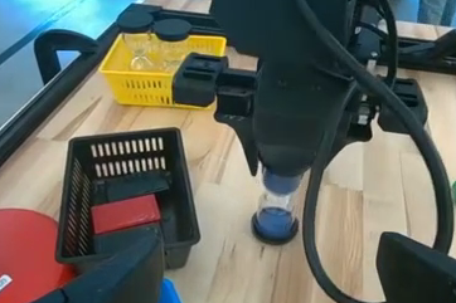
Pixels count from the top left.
<question>Relative to my gripper, is the black tray at (x=129, y=195) on the left or the right?
A) left
B) right</question>
<answer>A) left</answer>
<question>What's the approach distance from the fingertips to the black tray at (x=129, y=195)?
A) 9.2 cm
B) 5.2 cm
C) 16.2 cm
D) 28.5 cm</question>
<answer>D) 28.5 cm</answer>
